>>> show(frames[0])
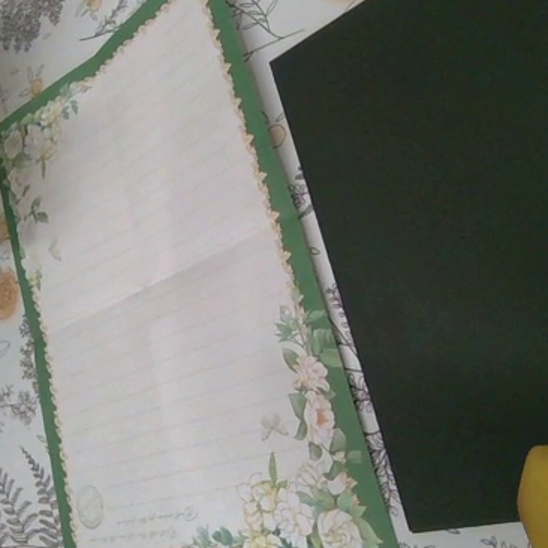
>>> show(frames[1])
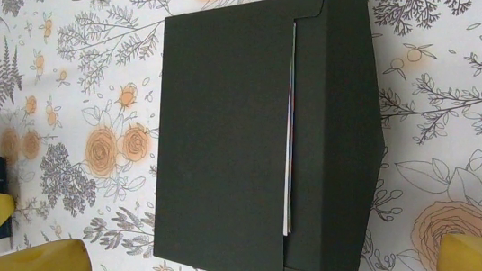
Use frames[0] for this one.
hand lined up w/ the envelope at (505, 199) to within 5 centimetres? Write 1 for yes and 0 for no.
0
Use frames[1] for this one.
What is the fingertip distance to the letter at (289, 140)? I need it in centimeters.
11.5 centimetres.
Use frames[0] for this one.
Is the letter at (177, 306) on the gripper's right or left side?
Left.
